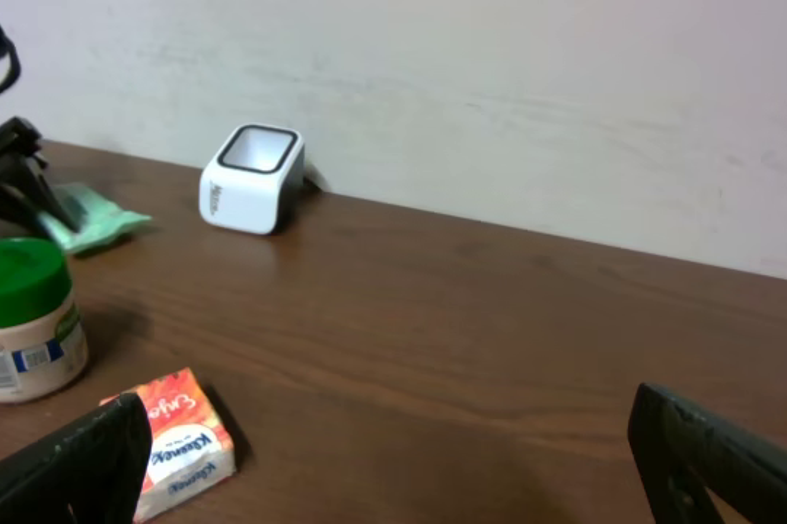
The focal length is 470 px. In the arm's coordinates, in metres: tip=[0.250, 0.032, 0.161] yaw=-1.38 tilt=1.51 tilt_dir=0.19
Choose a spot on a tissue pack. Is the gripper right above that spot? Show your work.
Tissue pack: at (181, 438)
Going straight down, the gripper lands: below the image
Offset right in the image ≈ -0.092 m
Offset up in the image ≈ 0.102 m
Image right, in the arm's axes = (cos(yaw), sin(yaw)) = (cos(-1.38), sin(-1.38)) = (0.190, -0.982)
Image up, in the arm's axes = (-sin(yaw), cos(yaw)) = (0.982, 0.190)
Move = offset right × image right + offset up × image up = -0.092 × (0.190, -0.982) + 0.102 × (0.982, 0.190) = (0.083, 0.110) m
New position = tip + move = (0.250, 0.032) + (0.083, 0.110) = (0.333, 0.142) m
Distance to move = √(0.083² + 0.110²) = 0.138 m
Lined up (within 0.02 m)? 0.138 ≥ 0.02, so no
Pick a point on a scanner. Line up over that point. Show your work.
Scanner: at (252, 179)
Going straight down, the gripper lands: below the image
Offset right in the image ≈ -0.129 m
Offset up in the image ≈ 0.401 m
Image right, in the arm's axes = (cos(yaw), sin(yaw)) = (cos(-1.38), sin(-1.38)) = (0.190, -0.982)
Image up, in the arm's axes = (-sin(yaw), cos(yaw)) = (0.982, 0.190)
Move = offset right × image right + offset up × image up = -0.129 × (0.190, -0.982) + 0.401 × (0.982, 0.190) = (0.369, 0.203) m
New position = tip + move = (0.250, 0.032) + (0.369, 0.203) = (0.619, 0.235) m
Distance to move = √(0.369² + 0.203²) = 0.421 m
Already lined up (within 0.02 m)? 0.421 ≥ 0.02, so no
